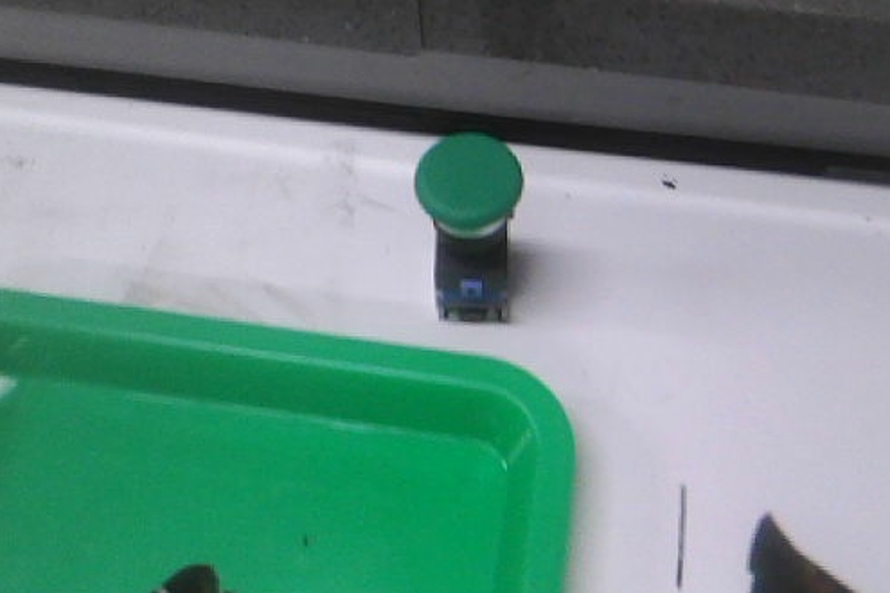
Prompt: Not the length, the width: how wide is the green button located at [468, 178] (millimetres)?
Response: 37 mm

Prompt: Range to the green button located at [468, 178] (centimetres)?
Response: 30.6 cm

